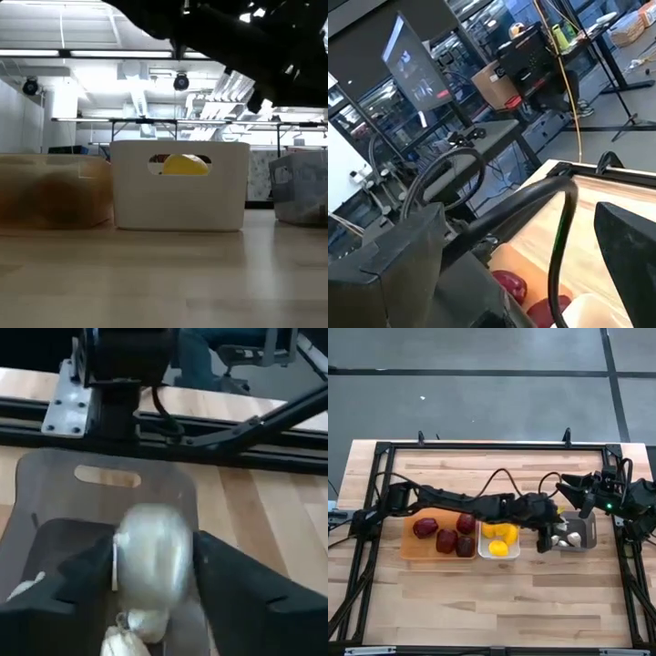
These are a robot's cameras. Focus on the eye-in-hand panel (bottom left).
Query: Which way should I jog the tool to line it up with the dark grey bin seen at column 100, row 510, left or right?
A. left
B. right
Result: A. left
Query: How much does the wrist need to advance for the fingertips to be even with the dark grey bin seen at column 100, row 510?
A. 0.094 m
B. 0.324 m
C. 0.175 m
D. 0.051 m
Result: C. 0.175 m
